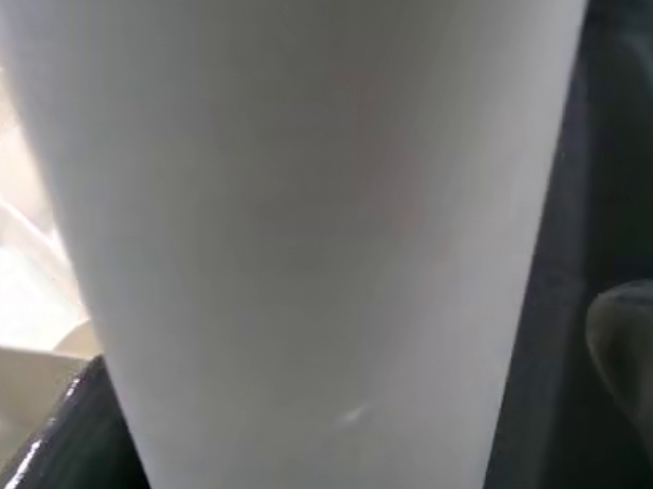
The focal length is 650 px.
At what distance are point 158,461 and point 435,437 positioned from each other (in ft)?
0.083

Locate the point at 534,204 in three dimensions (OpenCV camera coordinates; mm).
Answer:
(18, -3, 55)

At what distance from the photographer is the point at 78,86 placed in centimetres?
4.4

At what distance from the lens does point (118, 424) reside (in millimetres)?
65

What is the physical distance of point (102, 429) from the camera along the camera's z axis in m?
0.064

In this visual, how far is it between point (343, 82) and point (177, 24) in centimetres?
1.1

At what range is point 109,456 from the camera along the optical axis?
0.062m

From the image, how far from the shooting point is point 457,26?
42mm

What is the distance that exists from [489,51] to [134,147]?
0.025 m

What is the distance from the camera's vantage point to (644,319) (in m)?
0.080

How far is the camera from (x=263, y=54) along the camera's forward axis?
0.137 feet

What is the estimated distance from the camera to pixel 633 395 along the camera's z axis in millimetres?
78

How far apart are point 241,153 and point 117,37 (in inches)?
0.41

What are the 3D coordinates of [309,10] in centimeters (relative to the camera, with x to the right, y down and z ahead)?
(-0.1, -1.4, 4.0)

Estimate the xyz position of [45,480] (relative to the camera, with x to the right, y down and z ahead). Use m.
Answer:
(-0.026, 0.022, 0.060)

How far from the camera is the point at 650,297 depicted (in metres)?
0.084
